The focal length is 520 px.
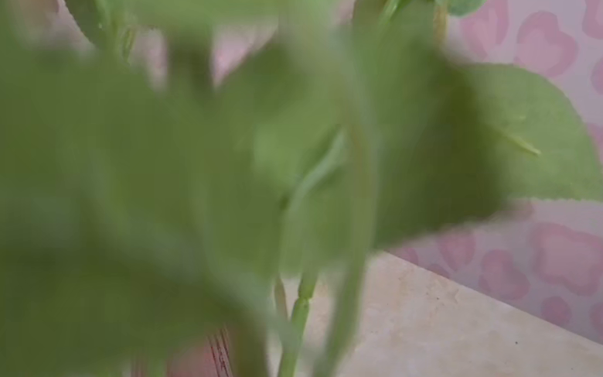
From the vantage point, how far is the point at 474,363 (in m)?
0.537

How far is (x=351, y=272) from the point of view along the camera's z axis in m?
0.104

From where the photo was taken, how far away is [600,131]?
554mm

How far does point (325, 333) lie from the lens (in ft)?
0.399

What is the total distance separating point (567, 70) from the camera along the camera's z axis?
0.554 metres

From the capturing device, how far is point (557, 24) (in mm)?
547

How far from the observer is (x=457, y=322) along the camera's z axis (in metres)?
0.587
